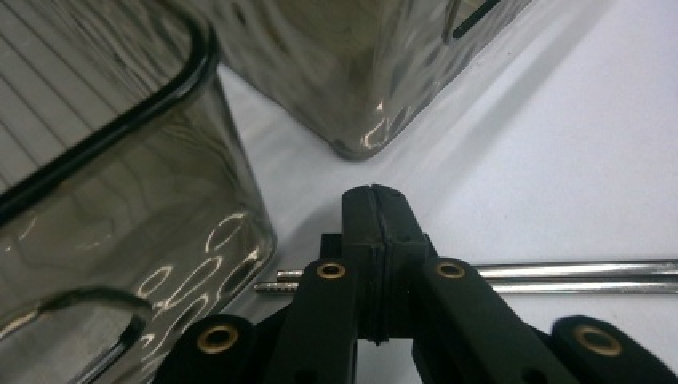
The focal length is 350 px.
Operator: Is the distance from the camera to the surface at (600, 136) greater than the distance to the surface at (306, 68)? Return a boolean.
Robot: true
Operator: Could you estimate how far the surface at (91, 96) is from the camera (millimetres)? A rough figure will do.
Robot: 133
Operator: What's the depth to the surface at (597, 221) (millimetres)? A rough figure will do.
Robot: 118
Operator: What's the range from the camera to the surface at (486, 250) (millimetres)? A rough figure will do.
Robot: 113
Operator: The surface at (16, 132) — depth (millimetres)? A rough figure will do.
Robot: 126
Operator: Estimate the camera's range to the surface at (664, 173). Use millimetres. A rough figure will do.
Robot: 127
Operator: How far do you reckon the surface at (600, 136) is from the surface at (664, 173) (millimetres)? A rough figure will do.
Robot: 25
